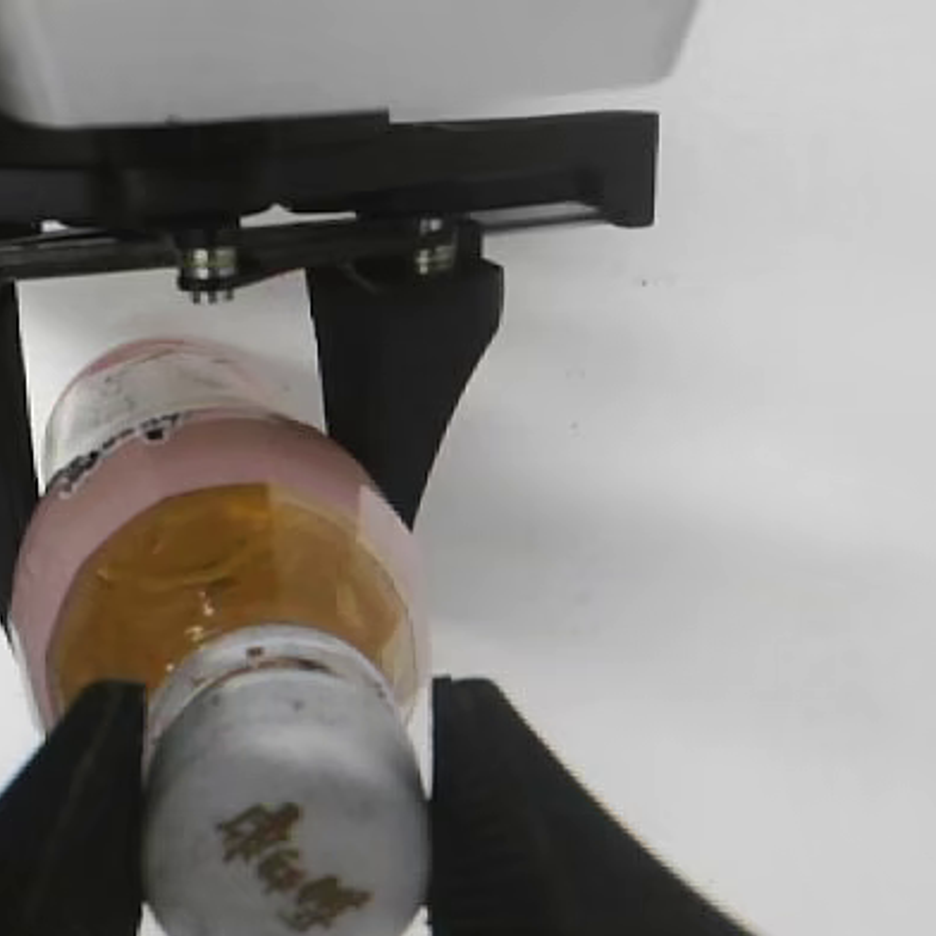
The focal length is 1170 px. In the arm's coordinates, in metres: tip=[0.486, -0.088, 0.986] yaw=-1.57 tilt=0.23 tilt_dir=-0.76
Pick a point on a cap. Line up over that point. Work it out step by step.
Cap: at (282, 832)
Going straight down, the gripper lands at: (293, 773)
Error right in the picture ≈ -0.002 m
Error up in the picture ≈ -0.001 m
Picture right, in the arm's axes = (cos(yaw), sin(yaw)) = (cos(-1.57), sin(-1.57)) = (0.001, -1.000)
Picture up, in the arm's axes = (-sin(yaw), cos(yaw)) = (1.000, 0.001)
Move = error right · picture right + error up · picture up = -0.002 · (0.001, -1.000) + (-0.001) · (1.000, 0.001) = (-0.001, 0.002) m
New position = tip + move = (0.486, -0.088) + (-0.001, 0.002) = (0.485, -0.086) m
Distance to move = √((-0.001)² + 0.002²) = 0.002 m
Lined up before the move (within 0.02 m)? 0.002 < 0.02, so yes
